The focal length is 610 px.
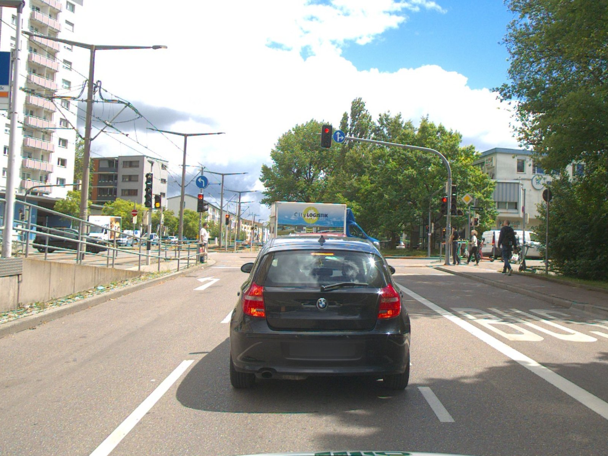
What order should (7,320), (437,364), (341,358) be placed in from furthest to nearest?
(7,320) > (437,364) > (341,358)

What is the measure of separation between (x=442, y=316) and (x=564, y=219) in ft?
40.9

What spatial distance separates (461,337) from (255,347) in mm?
4513

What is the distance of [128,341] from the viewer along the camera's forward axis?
8.34 meters

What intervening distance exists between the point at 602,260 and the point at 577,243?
170cm

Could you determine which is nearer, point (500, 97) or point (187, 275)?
point (500, 97)

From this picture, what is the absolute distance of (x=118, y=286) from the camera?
14.8 m

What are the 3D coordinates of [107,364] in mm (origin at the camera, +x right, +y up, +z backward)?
(-2193, -1458, -6975)

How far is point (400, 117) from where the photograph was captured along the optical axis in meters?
70.9

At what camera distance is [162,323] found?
9.95 metres

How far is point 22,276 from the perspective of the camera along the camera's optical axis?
1026 cm

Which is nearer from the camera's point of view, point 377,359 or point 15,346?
point 377,359

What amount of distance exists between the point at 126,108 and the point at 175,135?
2435 centimetres

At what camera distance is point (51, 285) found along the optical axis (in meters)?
11.5

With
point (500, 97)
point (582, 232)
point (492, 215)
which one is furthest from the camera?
point (492, 215)

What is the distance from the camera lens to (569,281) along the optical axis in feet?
58.0

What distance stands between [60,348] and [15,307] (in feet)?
9.06

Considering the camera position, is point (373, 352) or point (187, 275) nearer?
point (373, 352)

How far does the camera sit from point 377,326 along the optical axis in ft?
17.4

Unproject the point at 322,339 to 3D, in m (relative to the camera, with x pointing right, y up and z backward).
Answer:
(0.16, -0.90, -5.20)

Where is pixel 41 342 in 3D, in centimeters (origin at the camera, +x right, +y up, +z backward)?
(-347, -145, -832)

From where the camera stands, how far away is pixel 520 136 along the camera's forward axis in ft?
75.8

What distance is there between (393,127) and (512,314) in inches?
2324
